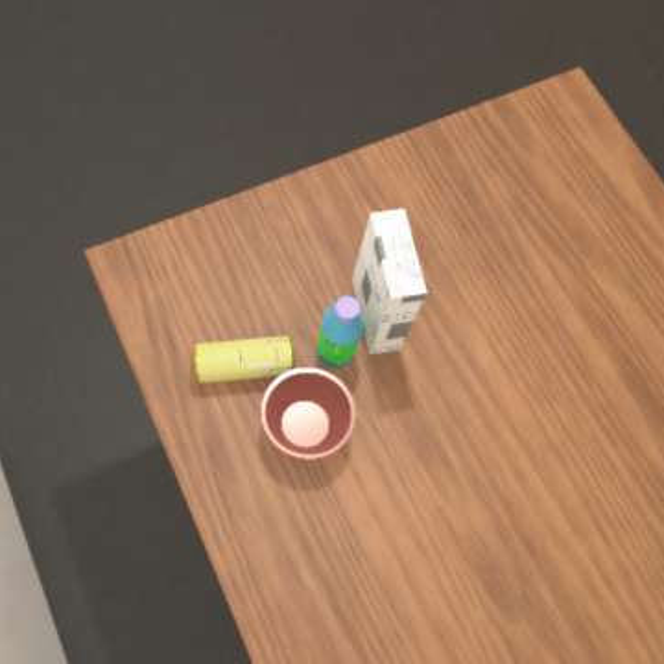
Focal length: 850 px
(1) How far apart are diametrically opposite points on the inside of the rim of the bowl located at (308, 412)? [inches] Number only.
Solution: 4.4
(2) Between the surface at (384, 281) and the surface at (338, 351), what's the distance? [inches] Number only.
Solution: 5.2
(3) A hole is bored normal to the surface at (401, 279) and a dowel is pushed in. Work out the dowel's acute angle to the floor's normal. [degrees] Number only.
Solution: 0
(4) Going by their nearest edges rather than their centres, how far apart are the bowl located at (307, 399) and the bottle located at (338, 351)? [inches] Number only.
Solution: 1.2
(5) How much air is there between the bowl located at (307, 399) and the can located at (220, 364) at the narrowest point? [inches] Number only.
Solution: 0.6
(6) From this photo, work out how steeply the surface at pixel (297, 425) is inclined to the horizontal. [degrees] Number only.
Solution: 0
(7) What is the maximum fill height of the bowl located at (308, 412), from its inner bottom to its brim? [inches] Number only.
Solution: 2.1
